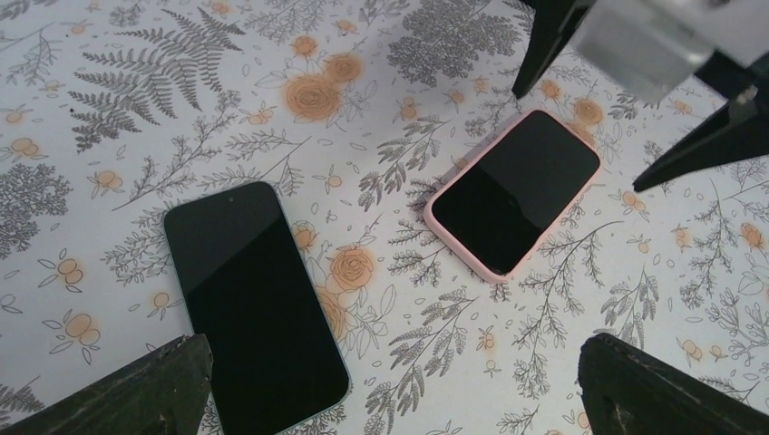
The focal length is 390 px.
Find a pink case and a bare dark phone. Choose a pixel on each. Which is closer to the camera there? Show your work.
Pink case: pixel (490, 276), depth ≈ 25.8 cm
Bare dark phone: pixel (278, 378), depth ≈ 21.5 cm
Depths: 21.5 < 25.8
Answer: bare dark phone
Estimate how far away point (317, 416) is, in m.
0.22
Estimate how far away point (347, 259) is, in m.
0.26
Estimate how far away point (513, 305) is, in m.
0.26
